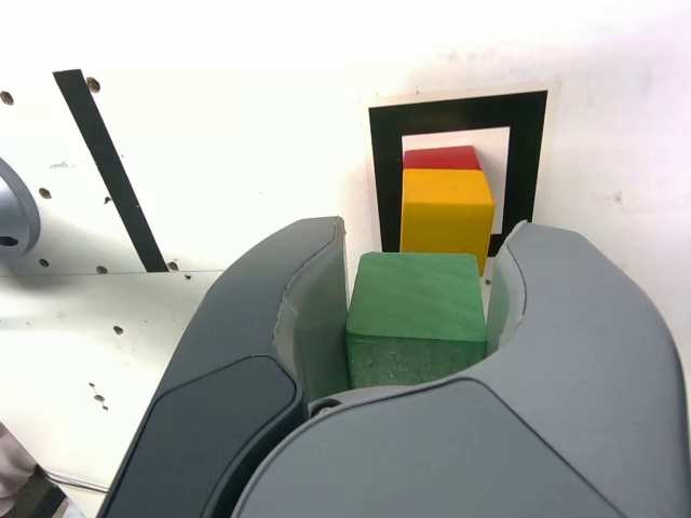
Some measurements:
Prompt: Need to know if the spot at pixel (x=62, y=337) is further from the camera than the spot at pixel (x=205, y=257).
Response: yes

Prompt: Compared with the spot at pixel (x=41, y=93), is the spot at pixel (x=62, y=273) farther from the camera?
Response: yes

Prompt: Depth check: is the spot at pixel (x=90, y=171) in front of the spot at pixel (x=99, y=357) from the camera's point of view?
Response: yes

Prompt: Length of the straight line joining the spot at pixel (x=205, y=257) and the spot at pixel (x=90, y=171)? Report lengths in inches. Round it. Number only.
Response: 4

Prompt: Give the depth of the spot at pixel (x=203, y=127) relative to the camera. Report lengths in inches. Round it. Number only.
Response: 10

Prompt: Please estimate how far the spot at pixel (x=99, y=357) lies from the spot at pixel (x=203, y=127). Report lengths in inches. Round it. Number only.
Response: 11

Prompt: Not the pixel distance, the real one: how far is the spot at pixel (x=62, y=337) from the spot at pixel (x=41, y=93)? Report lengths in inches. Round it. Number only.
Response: 9

